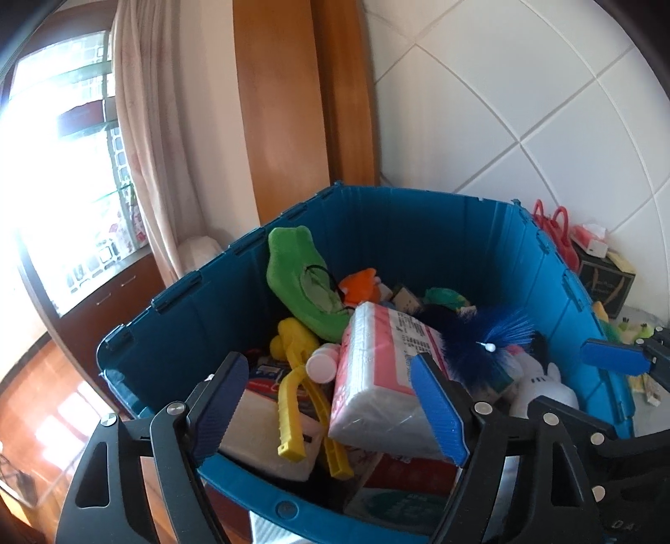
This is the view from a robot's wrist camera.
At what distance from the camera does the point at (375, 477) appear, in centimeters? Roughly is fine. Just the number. 14
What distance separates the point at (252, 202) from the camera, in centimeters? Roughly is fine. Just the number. 109
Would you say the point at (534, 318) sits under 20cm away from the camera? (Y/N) N
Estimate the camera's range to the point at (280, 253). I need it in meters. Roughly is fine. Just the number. 0.30
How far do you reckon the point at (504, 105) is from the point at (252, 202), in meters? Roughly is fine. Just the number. 1.05
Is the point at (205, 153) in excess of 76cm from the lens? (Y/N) Y
